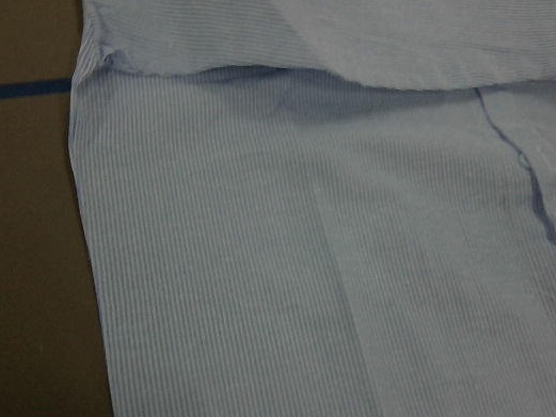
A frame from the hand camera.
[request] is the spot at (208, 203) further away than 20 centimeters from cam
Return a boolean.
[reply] true
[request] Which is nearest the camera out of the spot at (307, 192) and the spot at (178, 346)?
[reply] spot at (178, 346)
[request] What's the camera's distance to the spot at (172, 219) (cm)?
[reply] 27.5
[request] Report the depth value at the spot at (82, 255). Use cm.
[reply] 26.2
